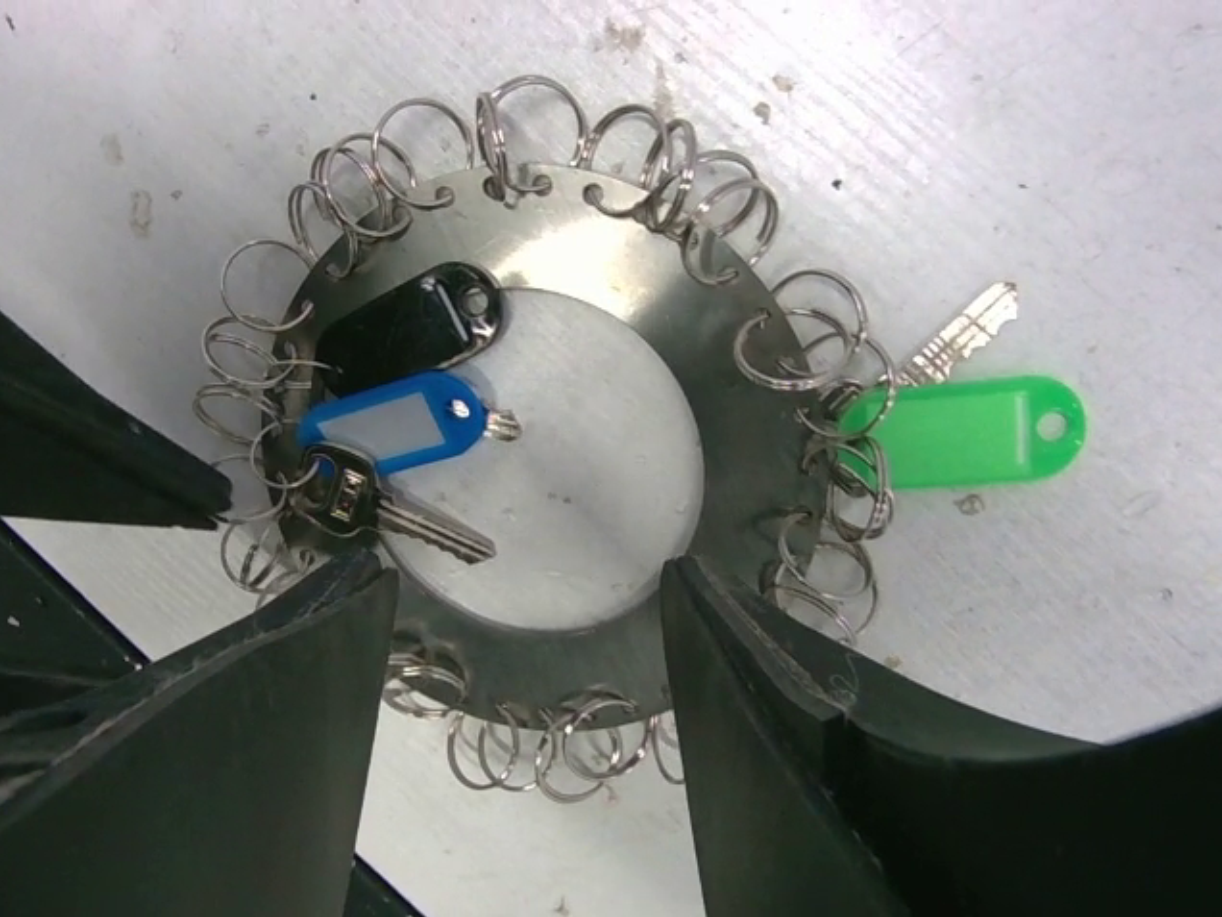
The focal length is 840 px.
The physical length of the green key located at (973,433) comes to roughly 0.041m.
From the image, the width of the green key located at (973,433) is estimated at 0.022m.
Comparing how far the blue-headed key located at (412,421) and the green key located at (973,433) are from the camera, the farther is the blue-headed key.
